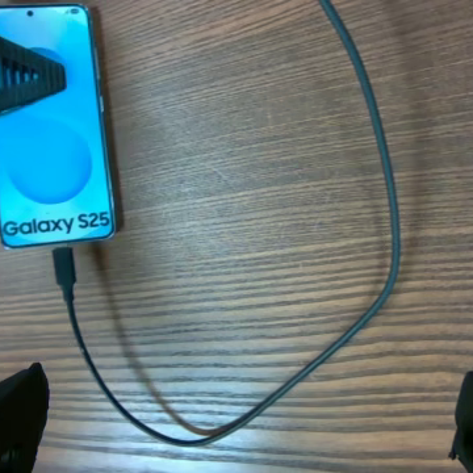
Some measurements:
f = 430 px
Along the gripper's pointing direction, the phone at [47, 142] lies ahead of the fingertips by 7.4 inches.
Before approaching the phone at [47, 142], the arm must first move 5.0 inches left and 0.6 inches up.
